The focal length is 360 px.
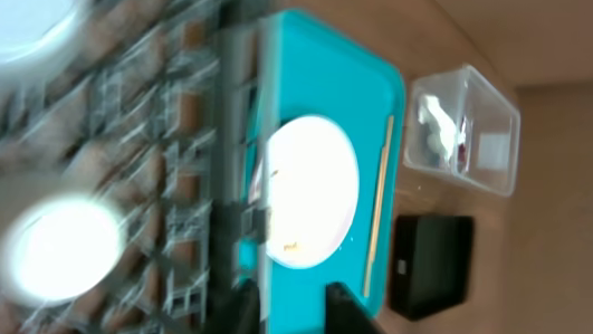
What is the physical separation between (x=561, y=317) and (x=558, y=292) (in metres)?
0.067

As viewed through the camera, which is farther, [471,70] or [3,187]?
[471,70]

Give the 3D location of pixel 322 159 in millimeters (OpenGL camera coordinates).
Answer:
(34, 10, -481)

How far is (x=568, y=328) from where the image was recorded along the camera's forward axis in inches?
37.82

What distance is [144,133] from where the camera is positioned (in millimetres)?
316

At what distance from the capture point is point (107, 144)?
29.9 centimetres

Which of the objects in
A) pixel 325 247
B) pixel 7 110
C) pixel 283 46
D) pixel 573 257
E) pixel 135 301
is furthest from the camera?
pixel 573 257

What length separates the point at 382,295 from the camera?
61.7 centimetres

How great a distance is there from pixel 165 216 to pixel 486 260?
0.939 meters

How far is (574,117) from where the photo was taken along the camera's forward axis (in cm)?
100.1

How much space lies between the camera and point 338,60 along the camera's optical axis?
0.507 m

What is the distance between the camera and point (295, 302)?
0.473 m

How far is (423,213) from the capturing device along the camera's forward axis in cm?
71.7

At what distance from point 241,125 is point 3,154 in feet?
0.580

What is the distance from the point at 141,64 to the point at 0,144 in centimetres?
12.0

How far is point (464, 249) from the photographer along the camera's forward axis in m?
0.802

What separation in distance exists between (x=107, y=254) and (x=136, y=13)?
0.211 metres

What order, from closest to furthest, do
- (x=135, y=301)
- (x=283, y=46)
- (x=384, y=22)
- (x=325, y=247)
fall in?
(x=135, y=301), (x=283, y=46), (x=325, y=247), (x=384, y=22)

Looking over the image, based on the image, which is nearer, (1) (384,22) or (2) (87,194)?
(2) (87,194)

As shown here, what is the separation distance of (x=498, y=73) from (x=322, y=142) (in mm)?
756

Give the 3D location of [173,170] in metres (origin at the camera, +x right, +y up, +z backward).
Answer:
(-0.114, -0.003, -0.336)

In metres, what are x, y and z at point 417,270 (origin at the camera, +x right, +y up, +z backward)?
(0.209, -0.180, -0.629)

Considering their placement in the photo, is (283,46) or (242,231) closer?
(242,231)
